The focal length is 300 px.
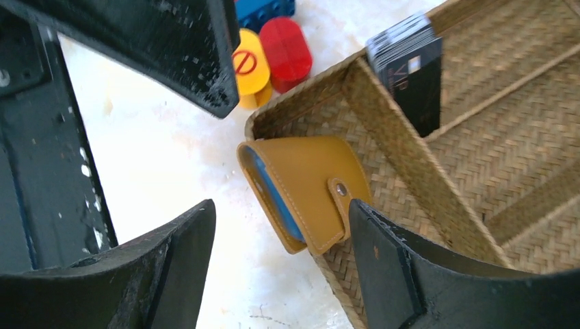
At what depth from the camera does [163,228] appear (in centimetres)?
10.6

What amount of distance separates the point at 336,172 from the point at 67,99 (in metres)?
0.263

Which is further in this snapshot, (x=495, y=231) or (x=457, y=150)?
(x=457, y=150)

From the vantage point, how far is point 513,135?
268 mm

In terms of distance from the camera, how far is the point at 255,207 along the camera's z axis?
10.11 inches

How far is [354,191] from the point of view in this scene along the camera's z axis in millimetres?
220

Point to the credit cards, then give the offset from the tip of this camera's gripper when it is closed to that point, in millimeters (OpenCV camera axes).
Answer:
(410, 68), offset (93, -93, 70)

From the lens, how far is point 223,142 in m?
0.270

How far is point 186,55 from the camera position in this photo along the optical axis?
104 millimetres

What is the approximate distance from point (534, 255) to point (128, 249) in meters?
0.301

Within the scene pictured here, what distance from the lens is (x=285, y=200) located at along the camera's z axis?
166 millimetres

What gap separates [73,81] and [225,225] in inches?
8.13

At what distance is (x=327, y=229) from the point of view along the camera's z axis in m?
0.177

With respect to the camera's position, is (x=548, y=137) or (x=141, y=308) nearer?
(x=141, y=308)

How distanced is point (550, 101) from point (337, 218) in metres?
0.249

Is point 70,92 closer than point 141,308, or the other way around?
point 141,308

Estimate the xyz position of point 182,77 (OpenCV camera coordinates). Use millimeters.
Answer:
(-39, -33, 108)

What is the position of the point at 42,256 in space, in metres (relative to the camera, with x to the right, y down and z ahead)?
(-0.208, 0.075, 0.245)
